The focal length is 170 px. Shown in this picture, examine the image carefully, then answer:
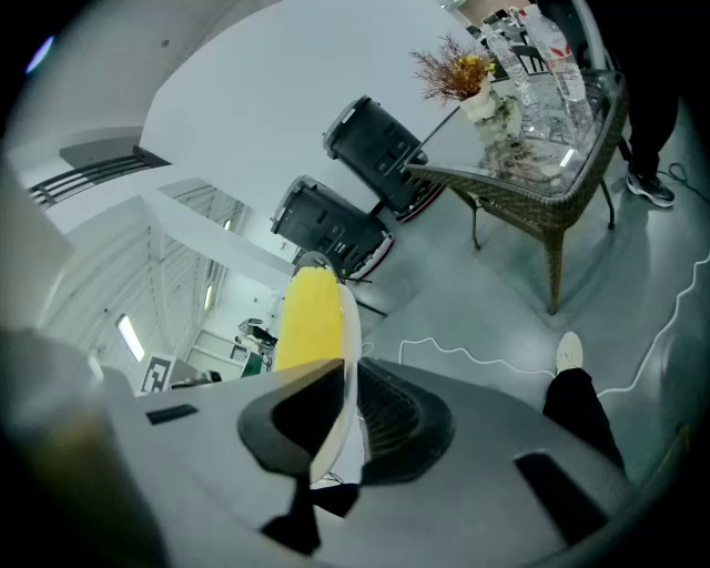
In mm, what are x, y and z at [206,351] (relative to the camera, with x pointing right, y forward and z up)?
(-5263, 4629, -2553)

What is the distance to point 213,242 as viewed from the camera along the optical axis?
4.008 ft

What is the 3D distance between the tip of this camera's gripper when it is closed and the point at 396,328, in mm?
1085

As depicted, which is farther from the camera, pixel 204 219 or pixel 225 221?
pixel 225 221

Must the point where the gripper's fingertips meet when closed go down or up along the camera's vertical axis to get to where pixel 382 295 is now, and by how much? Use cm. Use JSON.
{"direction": "down", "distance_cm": 7.7}

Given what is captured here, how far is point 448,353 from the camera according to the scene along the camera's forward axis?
2.468ft

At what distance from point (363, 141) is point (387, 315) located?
1357 mm

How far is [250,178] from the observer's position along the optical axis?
64.85 inches

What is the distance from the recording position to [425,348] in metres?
0.870

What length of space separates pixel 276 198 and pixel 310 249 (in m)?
0.956

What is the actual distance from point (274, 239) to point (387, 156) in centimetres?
433.6

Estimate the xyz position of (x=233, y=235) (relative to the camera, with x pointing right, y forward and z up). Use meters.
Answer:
(-1.136, 1.369, 0.422)

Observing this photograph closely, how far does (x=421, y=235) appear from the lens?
1316 mm

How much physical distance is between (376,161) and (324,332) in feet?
4.823

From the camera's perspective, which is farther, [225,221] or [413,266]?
[225,221]

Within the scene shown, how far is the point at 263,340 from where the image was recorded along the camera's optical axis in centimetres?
514.6

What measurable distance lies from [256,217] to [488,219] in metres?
5.103

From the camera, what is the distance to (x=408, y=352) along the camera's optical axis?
947 millimetres

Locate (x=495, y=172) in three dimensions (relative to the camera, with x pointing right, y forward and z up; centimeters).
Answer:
(29.3, 24.9, 22.3)

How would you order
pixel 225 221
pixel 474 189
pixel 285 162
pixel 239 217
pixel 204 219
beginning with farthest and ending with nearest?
pixel 239 217 > pixel 225 221 > pixel 285 162 > pixel 204 219 > pixel 474 189

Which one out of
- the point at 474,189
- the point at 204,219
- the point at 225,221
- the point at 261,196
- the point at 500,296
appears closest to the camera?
the point at 474,189

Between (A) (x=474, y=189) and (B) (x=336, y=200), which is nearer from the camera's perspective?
(A) (x=474, y=189)

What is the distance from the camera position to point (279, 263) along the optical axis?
155.6 centimetres

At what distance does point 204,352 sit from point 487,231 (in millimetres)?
7708

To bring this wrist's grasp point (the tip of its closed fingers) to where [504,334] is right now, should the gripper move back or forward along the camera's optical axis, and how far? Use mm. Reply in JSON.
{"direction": "forward", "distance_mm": 472}

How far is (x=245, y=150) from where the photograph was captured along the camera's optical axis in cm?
143.5

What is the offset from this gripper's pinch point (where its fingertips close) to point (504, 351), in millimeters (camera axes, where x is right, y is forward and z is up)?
(656, 440, -253)
